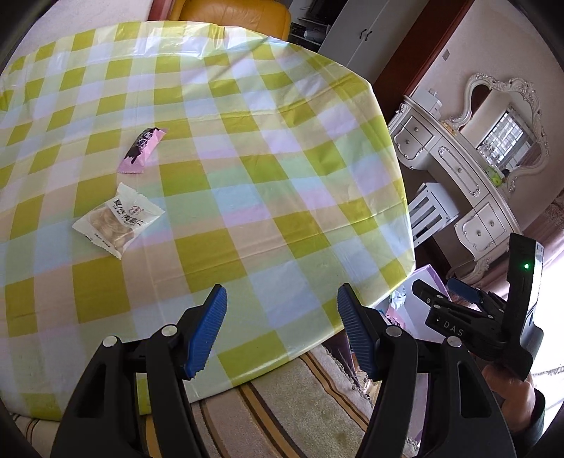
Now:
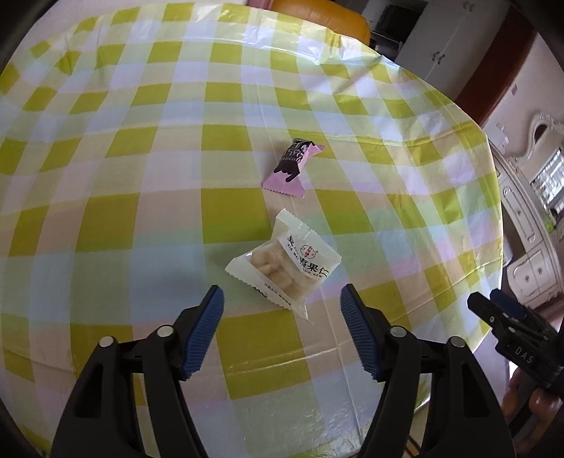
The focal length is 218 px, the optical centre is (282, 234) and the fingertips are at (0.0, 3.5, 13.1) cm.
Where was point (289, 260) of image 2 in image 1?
[113, 217]
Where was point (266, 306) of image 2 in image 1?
[102, 253]
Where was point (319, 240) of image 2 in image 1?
[146, 200]
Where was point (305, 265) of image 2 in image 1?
[128, 219]
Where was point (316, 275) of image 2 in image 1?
[133, 225]
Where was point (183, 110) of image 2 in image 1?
[80, 126]
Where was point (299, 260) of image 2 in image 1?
[122, 216]
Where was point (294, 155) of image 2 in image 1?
[137, 142]
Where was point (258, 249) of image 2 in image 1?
[92, 212]
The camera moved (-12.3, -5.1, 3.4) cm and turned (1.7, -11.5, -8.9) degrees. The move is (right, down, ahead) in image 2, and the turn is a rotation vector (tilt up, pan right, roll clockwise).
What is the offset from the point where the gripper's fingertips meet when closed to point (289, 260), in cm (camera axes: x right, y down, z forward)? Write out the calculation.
Same point in image 1: (113, 217)
Lens distortion: too large to triangulate
Depth by eye ≈ 15.1 cm
Right of the camera = (x - centre x) · depth / focal length = (289 - 282) · 15.1 / 218 = 0.5 cm
Down from the camera = (y - centre y) · depth / focal length = (260 - 234) · 15.1 / 218 = 1.8 cm
From the fingertips = (right, down, depth) - fingertips = (0.5, 1.8, 15.1) - (0.0, 3.5, 13.1) = (0.5, -1.7, 2.0) cm
Between the fingers? no
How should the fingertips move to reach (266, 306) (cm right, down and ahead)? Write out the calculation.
Same point in image 1: (102, 253)
Lens distortion: too large to triangulate
Depth by eye ≈ 14.6 cm
Right of the camera ≈ -1.2 cm
Down from the camera ≈ 5.0 cm
From the fingertips = (right, down, depth) - fingertips = (-1.2, 5.0, 14.6) - (0.0, 3.5, 13.1) = (-1.2, 1.5, 1.5) cm
Between the fingers? no
